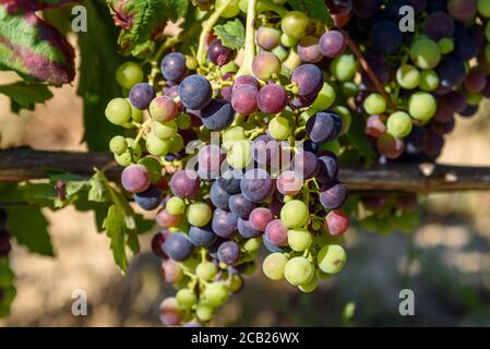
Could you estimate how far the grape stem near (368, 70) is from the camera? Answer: 57.6 cm
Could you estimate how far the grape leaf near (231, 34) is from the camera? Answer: 52.4 cm
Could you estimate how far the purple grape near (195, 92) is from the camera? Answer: 49.3 cm
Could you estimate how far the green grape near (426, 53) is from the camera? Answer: 57.3 cm
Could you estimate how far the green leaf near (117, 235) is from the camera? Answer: 56.7 cm
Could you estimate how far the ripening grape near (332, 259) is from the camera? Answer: 50.9 cm
